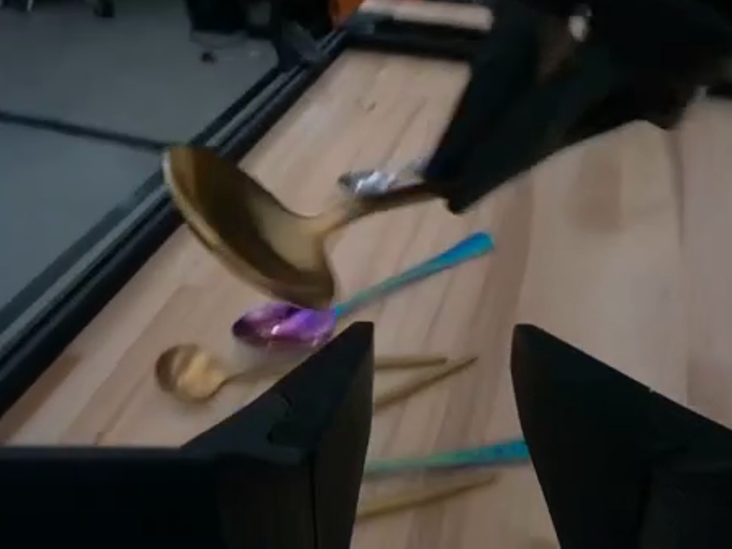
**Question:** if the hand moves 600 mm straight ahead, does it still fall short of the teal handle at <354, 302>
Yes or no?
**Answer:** no

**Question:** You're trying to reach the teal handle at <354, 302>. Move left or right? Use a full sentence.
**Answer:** The teal handle at <354, 302> is positioned to the gripper's left.

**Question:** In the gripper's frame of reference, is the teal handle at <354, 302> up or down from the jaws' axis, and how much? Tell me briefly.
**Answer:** Move 98 mm down.

